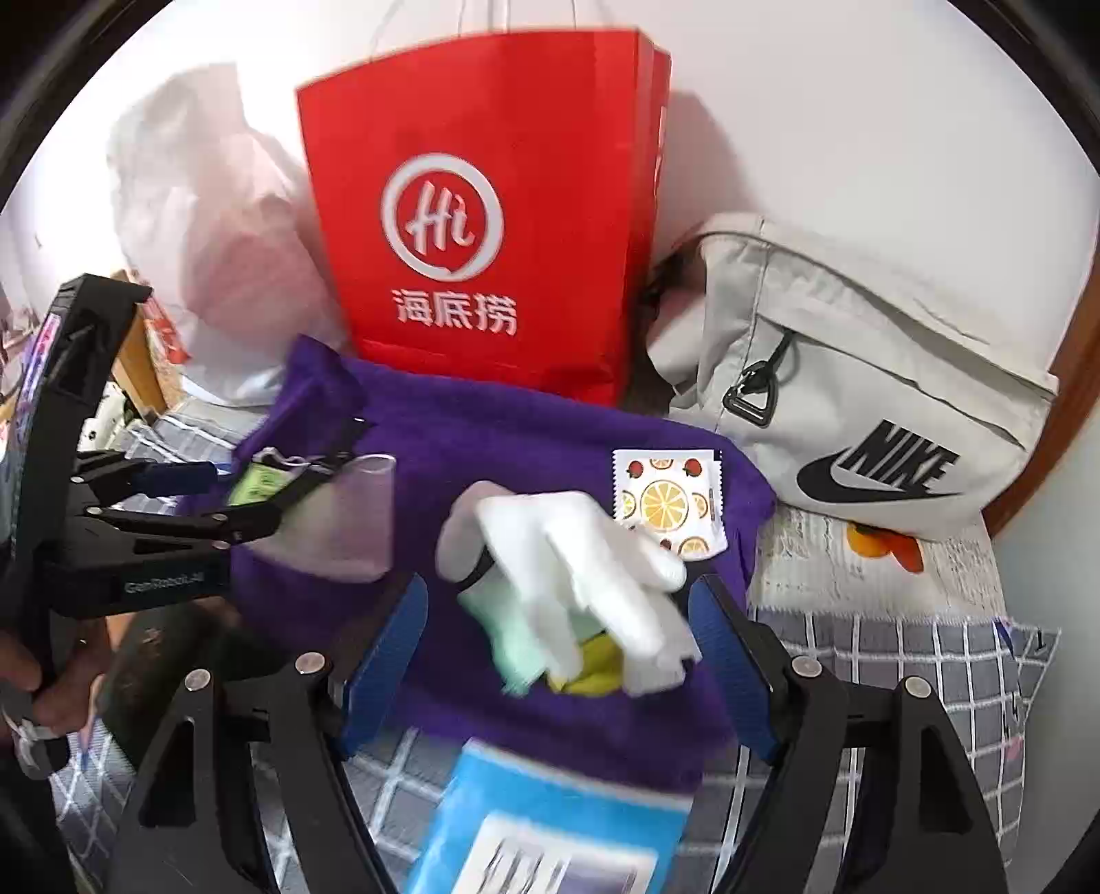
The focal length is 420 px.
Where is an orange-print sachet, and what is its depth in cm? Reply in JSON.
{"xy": [670, 503], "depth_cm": 22.5}
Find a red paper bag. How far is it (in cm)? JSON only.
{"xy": [480, 227], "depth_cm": 21.5}
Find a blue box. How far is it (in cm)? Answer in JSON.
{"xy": [550, 825], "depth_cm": 10.6}
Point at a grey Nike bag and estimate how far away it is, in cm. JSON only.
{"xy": [860, 412], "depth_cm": 20.5}
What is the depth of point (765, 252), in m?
0.196
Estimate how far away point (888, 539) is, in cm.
25.3
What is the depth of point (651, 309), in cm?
28.5
